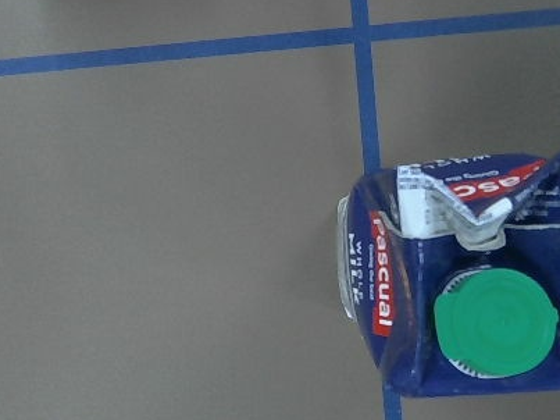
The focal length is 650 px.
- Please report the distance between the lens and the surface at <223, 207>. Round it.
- 39 centimetres.
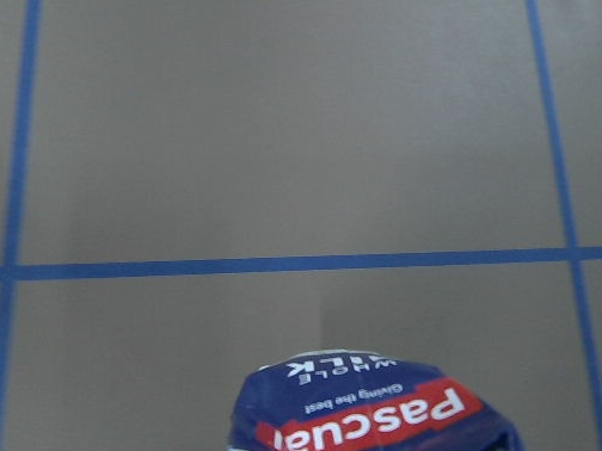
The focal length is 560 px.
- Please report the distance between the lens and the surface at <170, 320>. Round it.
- 36 centimetres.
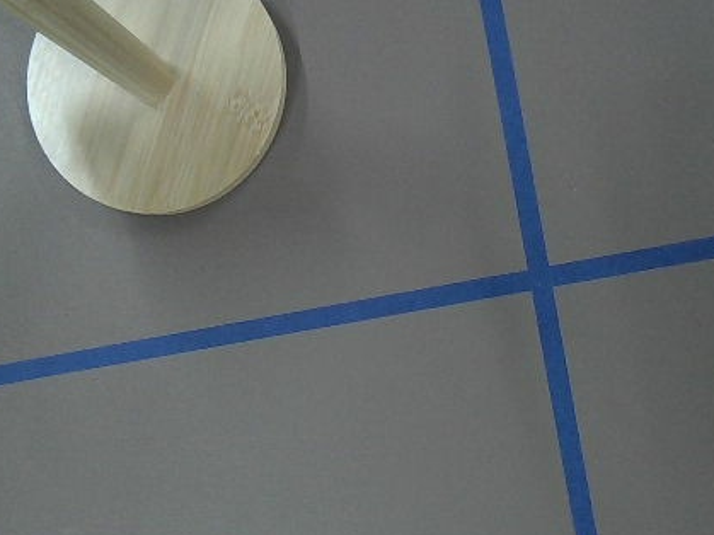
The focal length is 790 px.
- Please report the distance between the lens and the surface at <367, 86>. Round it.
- 39 centimetres.
